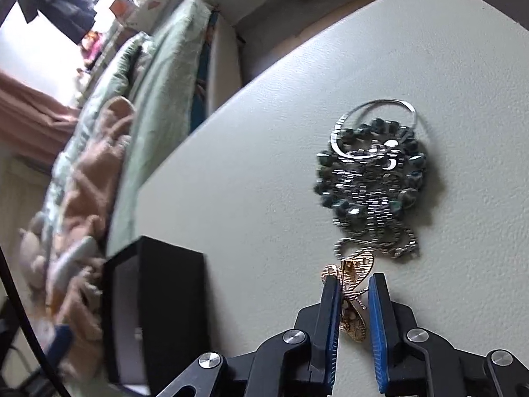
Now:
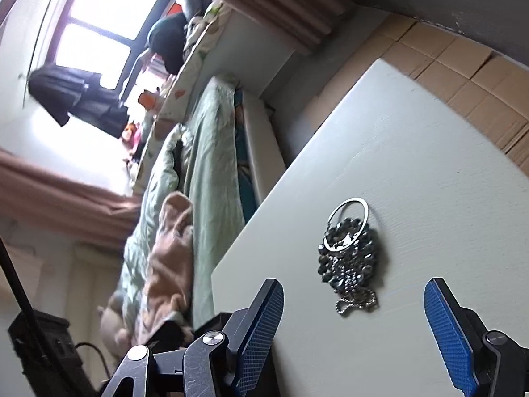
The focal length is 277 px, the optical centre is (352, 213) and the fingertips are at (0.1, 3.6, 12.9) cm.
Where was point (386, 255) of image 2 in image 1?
[439, 179]
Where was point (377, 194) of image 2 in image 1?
[423, 100]
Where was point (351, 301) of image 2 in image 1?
[371, 241]
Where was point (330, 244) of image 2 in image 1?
[343, 151]
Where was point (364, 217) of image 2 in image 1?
[409, 121]
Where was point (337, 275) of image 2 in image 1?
[351, 198]
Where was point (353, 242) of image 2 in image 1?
[387, 152]
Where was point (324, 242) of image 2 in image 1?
[332, 146]
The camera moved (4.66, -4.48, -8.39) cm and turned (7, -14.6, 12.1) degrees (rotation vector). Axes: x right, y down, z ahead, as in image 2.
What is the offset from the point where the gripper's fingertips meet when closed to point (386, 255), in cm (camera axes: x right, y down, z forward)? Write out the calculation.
Match in image 1: (439, 179)
Lens distortion: small
Corrected for the turn = (439, 179) rotated by (-7, 14.6, -12.1) degrees = (516, 184)
Disparity in x = 516 - 386 = 130 px
Pixels from centre = 516 - 352 = 164 px
Depth = (focal length · move right - pixels from centre · move ahead) / disparity = (277 · 4.66 - 164 · (-8.39)) / 130 = (1290.82 - (-1375.96)) / 130 = 2666.78 / 130 = 20.5 cm
Right of the camera = (x - centre x) · depth / focal length = (386 - 352) · 20.5 / 277 = 2.5 cm
Down from the camera = (y - centre y) · depth / focal length = (255 - 213) · 20.5 / 277 = 3.1 cm
From the fingertips = (right, down, depth) - fingertips = (2.5, 3.1, 20.5) - (0.1, 3.6, 12.9) = (2.4, -0.5, 7.6) cm
Between the fingers? no
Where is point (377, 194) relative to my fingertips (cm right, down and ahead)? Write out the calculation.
Match in image 1: (423, 100)
Lens distortion: noticeable, but triangulation still works here
Corrected for the turn = (423, 100) rotated by (-7, 14.6, -12.1) degrees = (475, 109)
Disparity in x = 475 - 377 = 98 px
Pixels from centre = 475 - 352 = 123 px
Depth = (focal length · move right - pixels from centre · move ahead) / disparity = (277 · 4.66 - 123 · (-8.39)) / 98 = (1290.82 - (-1031.97)) / 98 = 2322.79 / 98 = 23.7 cm
Right of the camera = (x - centre x) · depth / focal length = (377 - 352) · 23.7 / 277 = 2.1 cm
Down from the camera = (y - centre y) · depth / focal length = (194 - 213) · 23.7 / 277 = -1.6 cm
From the fingertips = (right, down, depth) - fingertips = (2.1, -1.6, 23.7) - (0.1, 3.6, 12.9) = (2.0, -5.2, 10.8) cm
Between the fingers? no
